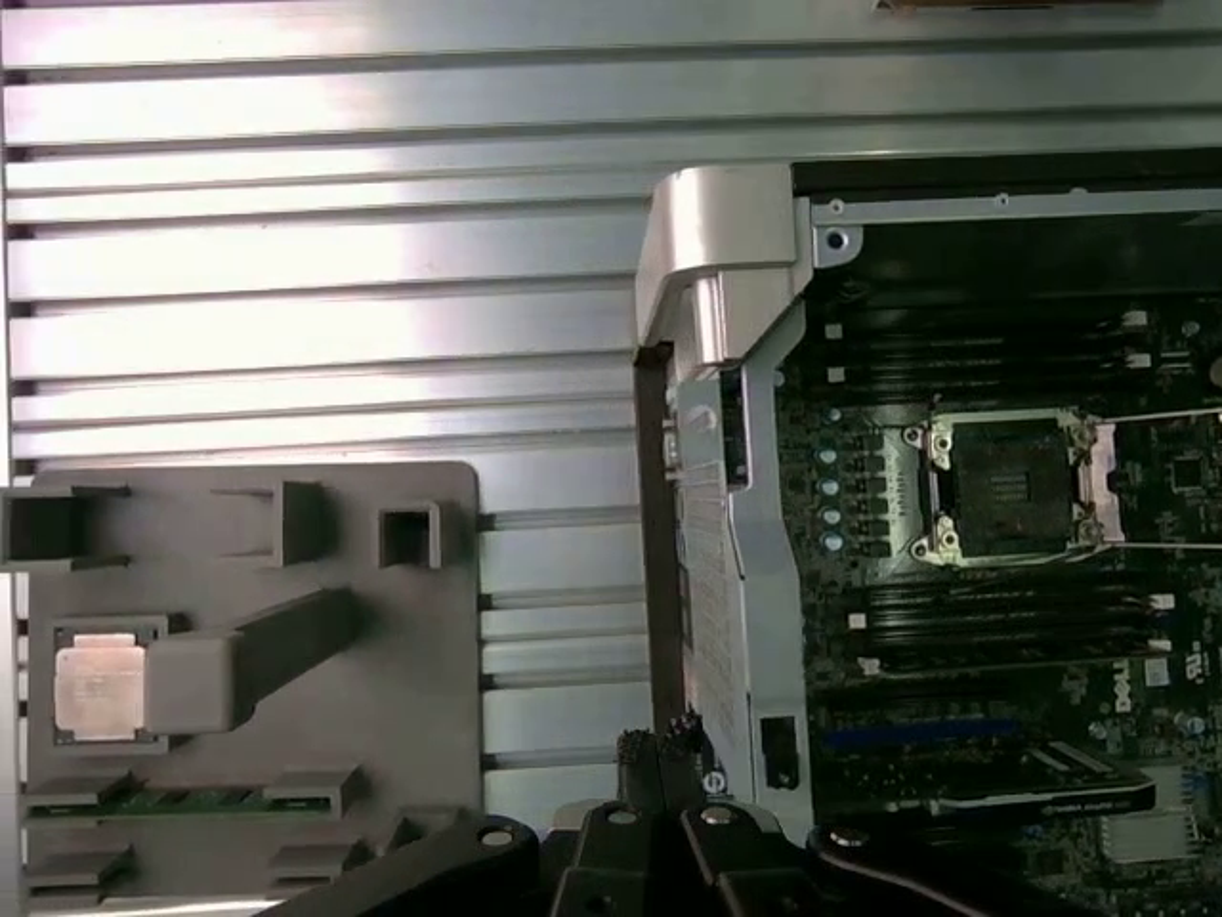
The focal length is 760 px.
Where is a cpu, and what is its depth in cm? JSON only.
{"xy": [100, 682], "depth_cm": 35.1}
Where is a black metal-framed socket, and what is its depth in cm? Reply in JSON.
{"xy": [1007, 486], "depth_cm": 36.7}
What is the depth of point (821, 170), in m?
0.217
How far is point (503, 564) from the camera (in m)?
0.381
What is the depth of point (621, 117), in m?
0.389
